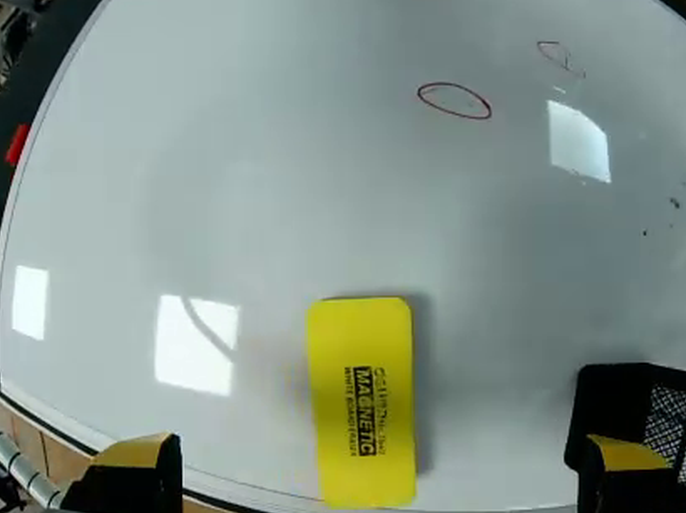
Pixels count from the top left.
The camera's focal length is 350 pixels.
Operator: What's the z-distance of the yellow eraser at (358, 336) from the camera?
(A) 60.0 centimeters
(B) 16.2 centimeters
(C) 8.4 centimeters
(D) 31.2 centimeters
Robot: B
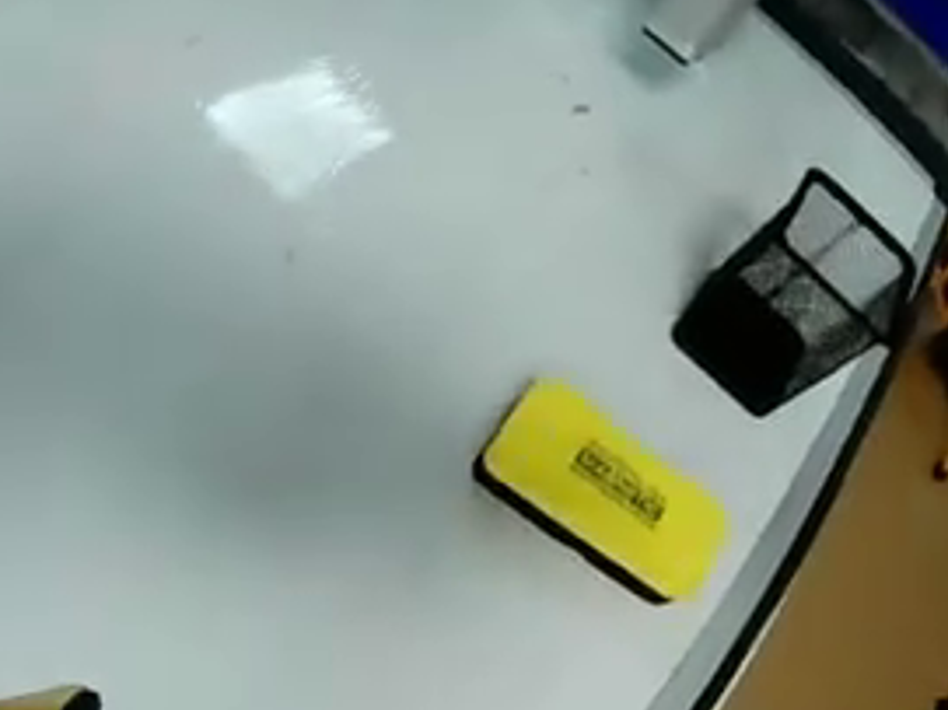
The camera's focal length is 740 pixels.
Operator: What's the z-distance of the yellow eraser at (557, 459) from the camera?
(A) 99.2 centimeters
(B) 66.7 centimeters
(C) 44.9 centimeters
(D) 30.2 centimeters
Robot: D
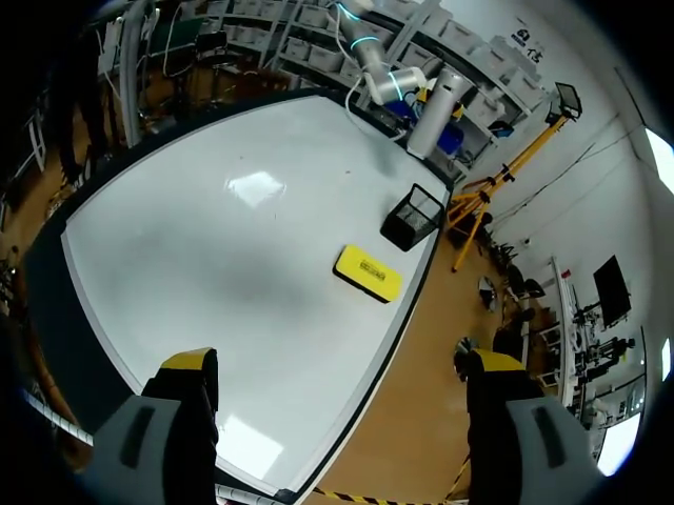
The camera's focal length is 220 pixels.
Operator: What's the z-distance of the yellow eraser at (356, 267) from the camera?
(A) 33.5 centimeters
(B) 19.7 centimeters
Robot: A
